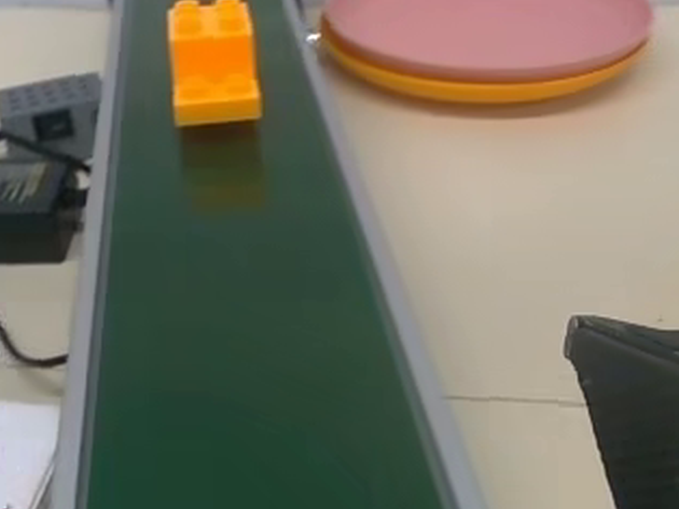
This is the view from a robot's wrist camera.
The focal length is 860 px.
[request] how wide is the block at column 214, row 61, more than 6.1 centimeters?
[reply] no
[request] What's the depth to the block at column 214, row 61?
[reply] Roughly 352 millimeters from the viewpoint.
